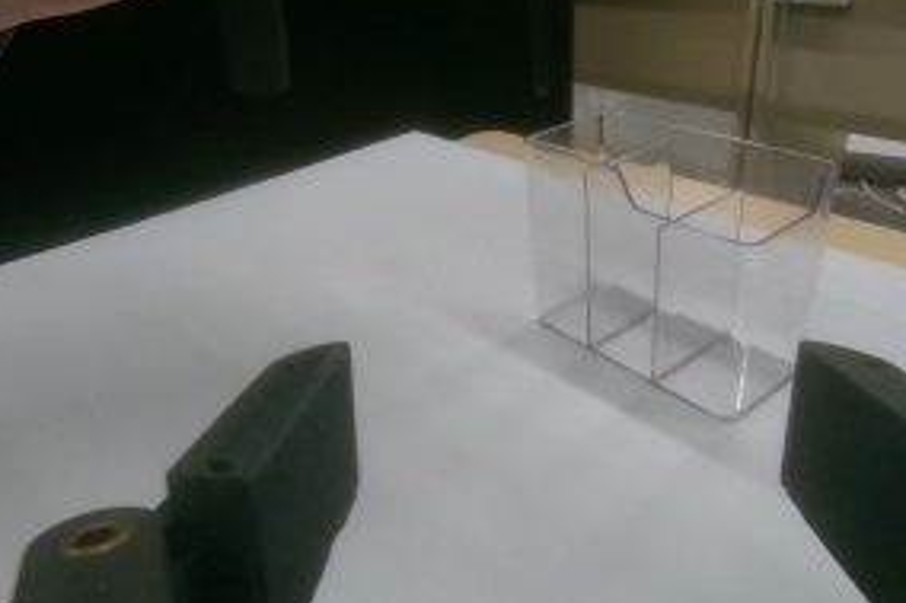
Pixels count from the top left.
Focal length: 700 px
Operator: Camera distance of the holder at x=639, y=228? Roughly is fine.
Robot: It's roughly 29 centimeters from the lens.
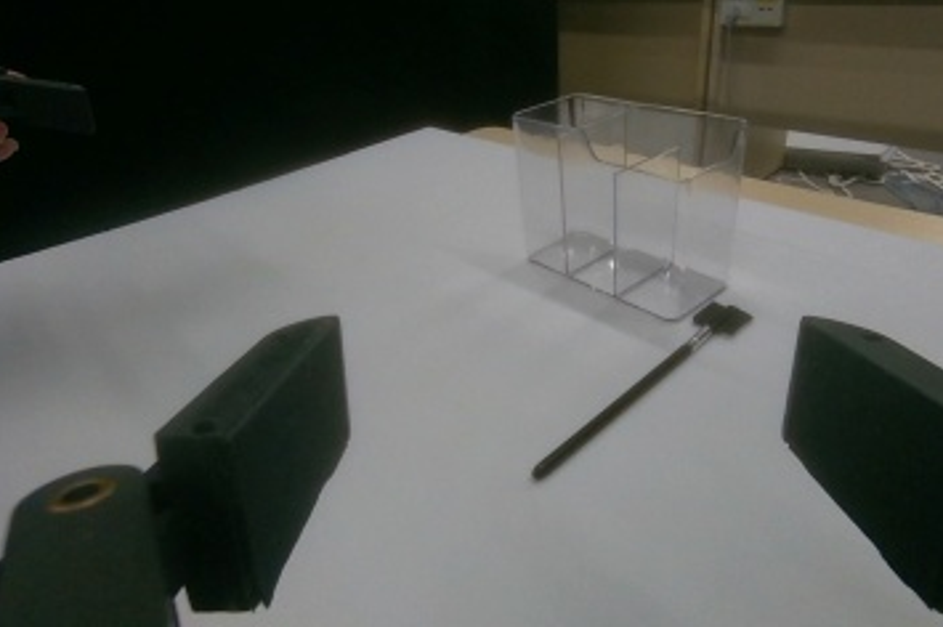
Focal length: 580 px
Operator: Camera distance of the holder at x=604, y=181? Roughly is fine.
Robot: It's roughly 32 centimeters from the lens.
